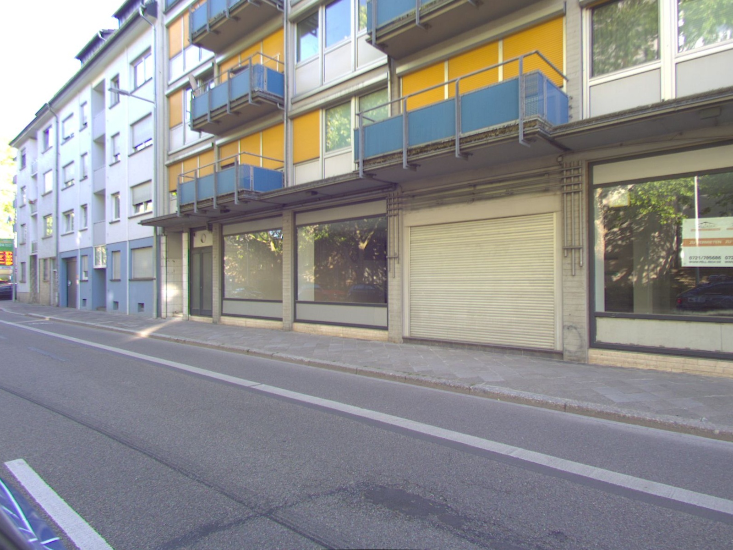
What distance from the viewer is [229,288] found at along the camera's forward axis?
1601 cm

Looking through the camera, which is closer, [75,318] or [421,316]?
[421,316]

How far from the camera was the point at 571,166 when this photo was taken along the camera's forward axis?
7724mm

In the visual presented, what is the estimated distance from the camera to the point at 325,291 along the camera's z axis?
63.6 ft

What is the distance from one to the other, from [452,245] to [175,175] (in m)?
13.2

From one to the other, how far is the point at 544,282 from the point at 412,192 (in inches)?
139

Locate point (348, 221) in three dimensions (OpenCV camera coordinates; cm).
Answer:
(-46, -133, 1168)

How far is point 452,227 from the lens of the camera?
376 inches

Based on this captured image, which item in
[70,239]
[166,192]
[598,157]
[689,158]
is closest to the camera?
[689,158]

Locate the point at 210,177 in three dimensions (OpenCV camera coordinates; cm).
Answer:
(-451, -276, 1335)

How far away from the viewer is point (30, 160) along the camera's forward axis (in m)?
34.6

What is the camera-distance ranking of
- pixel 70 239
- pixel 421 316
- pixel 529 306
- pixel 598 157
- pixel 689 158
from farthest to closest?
pixel 70 239 > pixel 421 316 > pixel 529 306 > pixel 598 157 > pixel 689 158

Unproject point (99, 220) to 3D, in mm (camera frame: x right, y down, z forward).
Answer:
(-14542, -2864, 25164)

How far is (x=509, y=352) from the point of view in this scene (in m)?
8.59

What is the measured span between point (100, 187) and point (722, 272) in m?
28.9

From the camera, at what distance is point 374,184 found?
34.0 ft

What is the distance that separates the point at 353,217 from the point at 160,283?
36.3 feet

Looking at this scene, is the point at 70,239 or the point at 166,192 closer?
the point at 166,192

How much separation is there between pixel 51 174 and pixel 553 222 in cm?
3370

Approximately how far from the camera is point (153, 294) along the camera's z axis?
18493 mm

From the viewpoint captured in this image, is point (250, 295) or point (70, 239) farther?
point (70, 239)

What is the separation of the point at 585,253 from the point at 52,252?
3282 centimetres

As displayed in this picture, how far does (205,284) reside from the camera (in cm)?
1661
